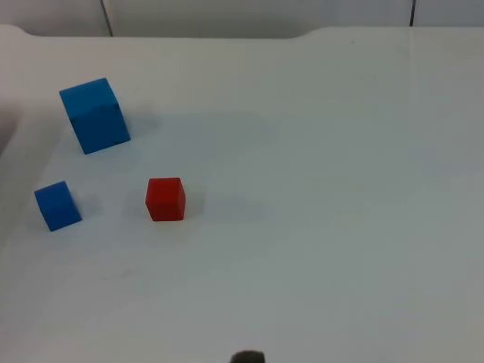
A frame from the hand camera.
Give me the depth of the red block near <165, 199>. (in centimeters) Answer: 50.7 centimeters
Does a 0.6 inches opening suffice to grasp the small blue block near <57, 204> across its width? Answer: Nope
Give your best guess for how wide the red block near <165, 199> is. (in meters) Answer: 0.037 meters
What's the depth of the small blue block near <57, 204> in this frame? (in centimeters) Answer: 50.6 centimeters
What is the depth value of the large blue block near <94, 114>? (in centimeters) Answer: 56.1 centimeters
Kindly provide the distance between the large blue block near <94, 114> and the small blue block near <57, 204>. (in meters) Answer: 0.109 meters
